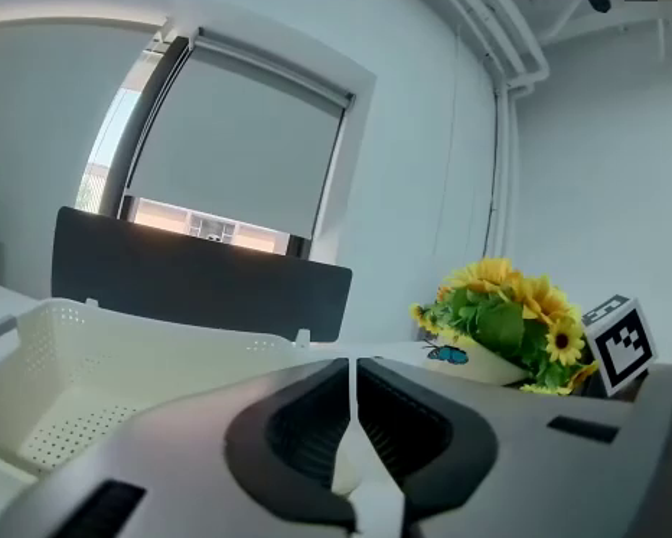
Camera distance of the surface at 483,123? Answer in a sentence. By my estimate, the surface at 483,123 is 109.6 centimeters from the camera.
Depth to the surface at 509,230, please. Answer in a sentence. The distance between the camera and the surface at 509,230 comes out to 120.3 centimeters.
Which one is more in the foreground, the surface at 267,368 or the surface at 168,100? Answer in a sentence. Weighing the surface at 267,368 against the surface at 168,100 for camera distance, the nearer is the surface at 267,368.
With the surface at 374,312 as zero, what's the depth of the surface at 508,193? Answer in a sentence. The depth of the surface at 508,193 exceeds that of the surface at 374,312 by 37.6 centimeters.
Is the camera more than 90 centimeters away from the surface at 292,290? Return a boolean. false
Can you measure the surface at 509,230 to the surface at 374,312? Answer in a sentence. A straight line from the surface at 509,230 to the surface at 374,312 would be 116.5 centimeters long.
